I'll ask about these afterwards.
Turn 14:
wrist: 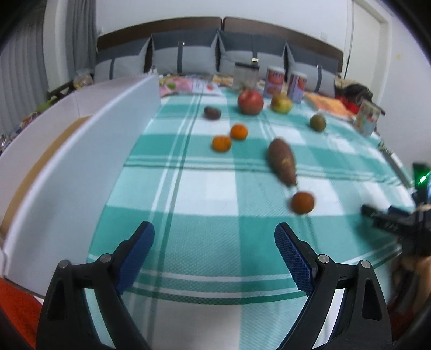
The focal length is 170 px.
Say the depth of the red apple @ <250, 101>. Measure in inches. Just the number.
14.1

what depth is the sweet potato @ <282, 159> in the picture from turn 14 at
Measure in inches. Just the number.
8.9

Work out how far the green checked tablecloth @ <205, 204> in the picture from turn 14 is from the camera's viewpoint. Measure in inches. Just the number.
7.8

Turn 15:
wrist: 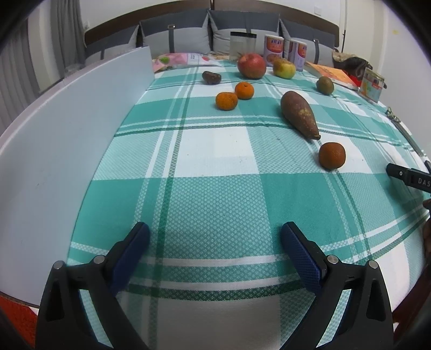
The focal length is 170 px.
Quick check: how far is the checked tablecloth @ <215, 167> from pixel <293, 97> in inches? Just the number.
5.8

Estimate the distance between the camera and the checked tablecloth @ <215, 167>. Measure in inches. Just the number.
6.0

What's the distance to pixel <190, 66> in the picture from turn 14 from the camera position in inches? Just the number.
42.5

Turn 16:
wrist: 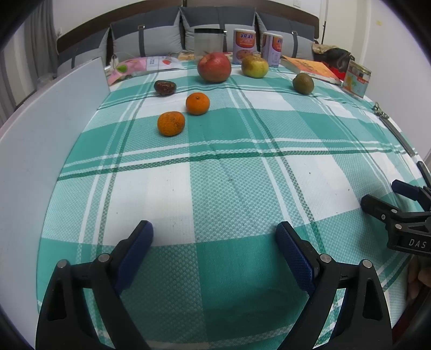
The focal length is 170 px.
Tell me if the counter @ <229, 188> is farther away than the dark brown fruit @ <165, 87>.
No.

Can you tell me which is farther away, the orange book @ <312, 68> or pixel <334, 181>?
orange book @ <312, 68>

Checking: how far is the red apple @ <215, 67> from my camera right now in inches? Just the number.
10.0

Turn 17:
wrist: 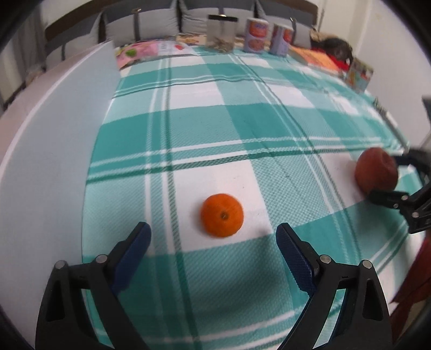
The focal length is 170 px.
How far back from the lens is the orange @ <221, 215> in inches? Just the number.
4.4

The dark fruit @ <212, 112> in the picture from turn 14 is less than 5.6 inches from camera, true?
No.

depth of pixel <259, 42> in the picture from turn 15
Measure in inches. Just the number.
36.3

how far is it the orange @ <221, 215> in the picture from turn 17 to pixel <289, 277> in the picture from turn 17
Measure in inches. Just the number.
3.1

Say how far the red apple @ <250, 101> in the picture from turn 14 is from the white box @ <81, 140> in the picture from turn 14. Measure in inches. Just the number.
13.8

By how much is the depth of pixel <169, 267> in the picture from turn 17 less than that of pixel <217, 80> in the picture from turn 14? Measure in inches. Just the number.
35.0

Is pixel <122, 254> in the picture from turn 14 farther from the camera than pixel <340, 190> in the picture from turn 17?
No.

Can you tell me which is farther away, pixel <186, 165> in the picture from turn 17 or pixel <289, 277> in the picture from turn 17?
pixel <186, 165> in the picture from turn 17

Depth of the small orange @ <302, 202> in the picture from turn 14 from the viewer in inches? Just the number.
7.1

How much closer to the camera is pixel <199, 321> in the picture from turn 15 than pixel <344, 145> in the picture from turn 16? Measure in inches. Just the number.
4.3

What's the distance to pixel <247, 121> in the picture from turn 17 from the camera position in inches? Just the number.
7.8

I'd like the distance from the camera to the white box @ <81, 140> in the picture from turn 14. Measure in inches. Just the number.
5.3

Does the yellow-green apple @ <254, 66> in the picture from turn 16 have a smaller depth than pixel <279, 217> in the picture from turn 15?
No.

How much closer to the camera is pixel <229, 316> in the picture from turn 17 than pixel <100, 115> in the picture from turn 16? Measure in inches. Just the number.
5.6

